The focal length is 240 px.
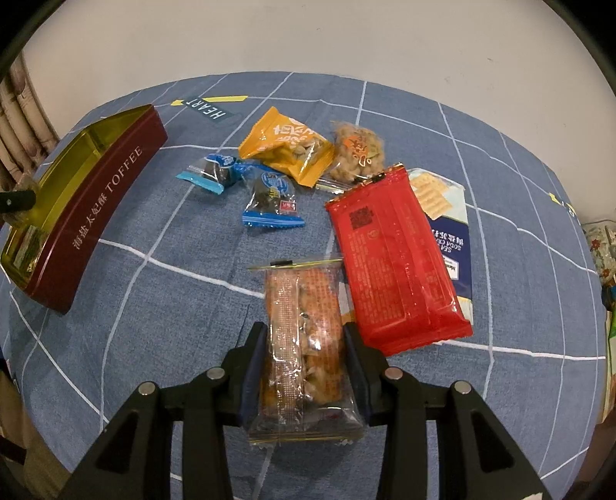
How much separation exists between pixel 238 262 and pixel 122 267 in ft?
0.318

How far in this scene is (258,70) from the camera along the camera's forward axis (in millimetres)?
308

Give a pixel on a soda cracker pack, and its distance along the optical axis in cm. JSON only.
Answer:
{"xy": [447, 215], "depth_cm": 14.4}

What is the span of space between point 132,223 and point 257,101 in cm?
21.4

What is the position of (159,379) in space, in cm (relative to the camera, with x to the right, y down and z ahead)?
(-8.6, 6.7, 10.9)

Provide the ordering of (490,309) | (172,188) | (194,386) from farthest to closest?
(172,188), (490,309), (194,386)

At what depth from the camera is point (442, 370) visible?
11.3cm

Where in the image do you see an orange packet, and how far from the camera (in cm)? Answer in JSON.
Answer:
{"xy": [285, 146], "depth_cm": 16.1}

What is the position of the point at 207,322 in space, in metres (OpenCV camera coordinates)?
(-0.056, 0.033, 0.126)

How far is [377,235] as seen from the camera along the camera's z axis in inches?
4.92

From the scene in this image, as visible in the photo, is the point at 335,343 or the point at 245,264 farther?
the point at 245,264

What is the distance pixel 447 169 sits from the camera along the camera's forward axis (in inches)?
7.58

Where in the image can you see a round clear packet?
(358,150)

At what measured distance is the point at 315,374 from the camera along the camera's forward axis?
10.0 centimetres

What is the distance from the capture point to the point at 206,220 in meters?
0.159

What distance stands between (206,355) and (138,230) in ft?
0.389

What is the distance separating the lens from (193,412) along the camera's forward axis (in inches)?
2.16

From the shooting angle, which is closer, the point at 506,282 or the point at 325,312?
the point at 325,312

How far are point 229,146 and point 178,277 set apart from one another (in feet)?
0.451

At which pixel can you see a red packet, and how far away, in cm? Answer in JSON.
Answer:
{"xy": [393, 262], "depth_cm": 11.4}

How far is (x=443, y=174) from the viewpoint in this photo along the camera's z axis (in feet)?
0.618
